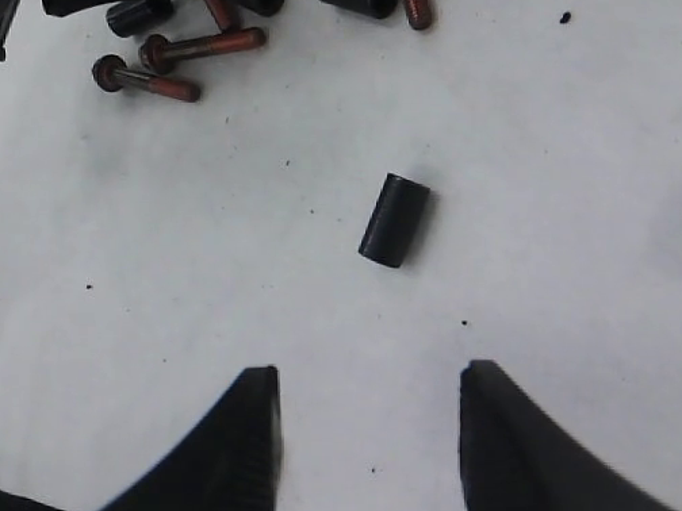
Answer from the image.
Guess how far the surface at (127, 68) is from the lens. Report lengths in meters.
0.370 m.
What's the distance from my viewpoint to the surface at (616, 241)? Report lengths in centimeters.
22.0 cm.
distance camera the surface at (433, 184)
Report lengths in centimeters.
26.1 cm.
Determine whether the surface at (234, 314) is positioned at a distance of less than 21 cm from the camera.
No.
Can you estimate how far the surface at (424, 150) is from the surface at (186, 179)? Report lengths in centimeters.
13.8 cm.
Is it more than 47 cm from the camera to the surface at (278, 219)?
No.
